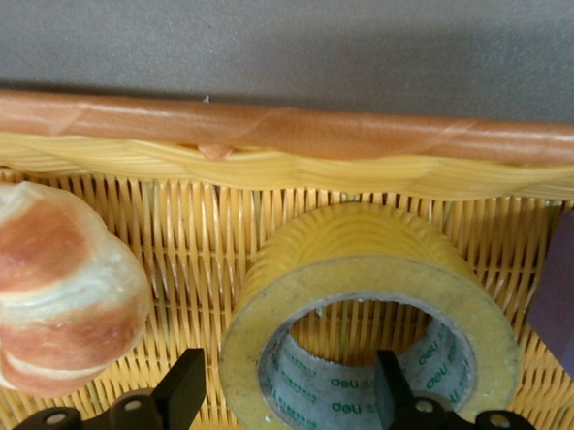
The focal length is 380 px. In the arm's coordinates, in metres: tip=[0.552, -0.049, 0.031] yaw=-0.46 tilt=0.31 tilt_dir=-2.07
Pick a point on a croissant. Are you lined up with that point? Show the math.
Croissant: pixel (62, 290)
Spot straight below the gripper: (288, 378)
Gap right in the image ≈ -0.076 m
Gap up in the image ≈ 0.055 m
Image right, in the arm's axes = (cos(yaw), sin(yaw)) = (cos(-0.46), sin(-0.46)) = (0.896, -0.444)
Image up, in the arm's axes = (-sin(yaw), cos(yaw)) = (0.444, 0.896)
Move = gap right × image right + gap up × image up = -0.076 × (0.896, -0.444) + 0.055 × (0.444, 0.896) = (-0.044, 0.083) m
New position = tip + move = (0.552, -0.049) + (-0.044, 0.083) = (0.508, 0.034) m
Distance to move = √((-0.044)² + 0.083²) = 0.094 m
Lined up (within 0.02 m)? 0.094 ≥ 0.02, so no
